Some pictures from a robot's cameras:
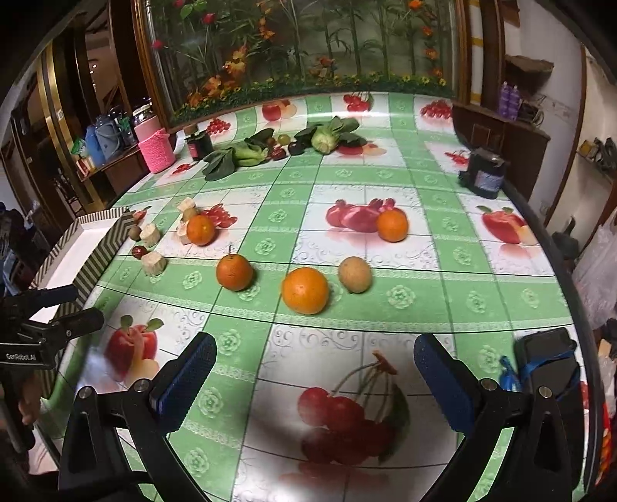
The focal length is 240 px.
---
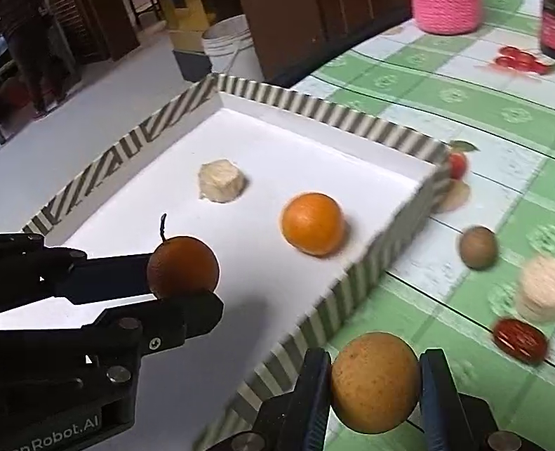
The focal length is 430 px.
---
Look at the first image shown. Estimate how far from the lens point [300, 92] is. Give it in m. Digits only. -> 1.025
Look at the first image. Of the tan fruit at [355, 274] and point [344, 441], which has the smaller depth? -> point [344, 441]
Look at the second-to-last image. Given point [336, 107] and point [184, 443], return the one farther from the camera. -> point [336, 107]
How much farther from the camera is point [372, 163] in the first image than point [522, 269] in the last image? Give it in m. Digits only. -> 0.137
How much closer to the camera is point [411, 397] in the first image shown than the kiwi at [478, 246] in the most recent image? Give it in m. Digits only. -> 0.074
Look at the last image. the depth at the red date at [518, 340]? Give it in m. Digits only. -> 0.161
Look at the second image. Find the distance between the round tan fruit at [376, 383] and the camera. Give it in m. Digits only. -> 0.097
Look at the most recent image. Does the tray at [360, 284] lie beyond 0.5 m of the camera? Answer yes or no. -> No.
